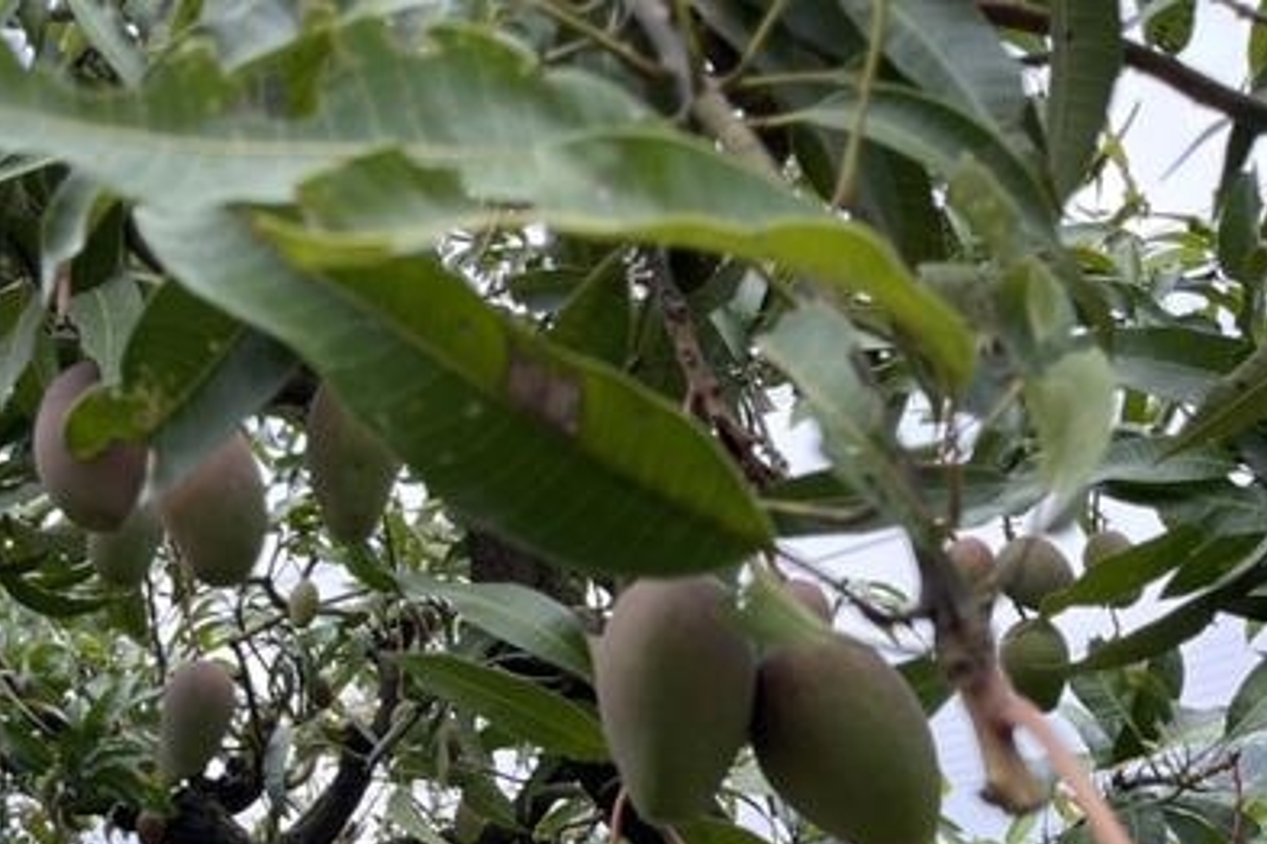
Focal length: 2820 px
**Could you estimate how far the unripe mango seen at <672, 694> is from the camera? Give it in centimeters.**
About 114.2 centimeters.

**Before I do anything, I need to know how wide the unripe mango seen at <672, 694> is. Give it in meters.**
About 0.063 meters.

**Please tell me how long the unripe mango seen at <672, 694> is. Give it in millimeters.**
About 99 millimeters.

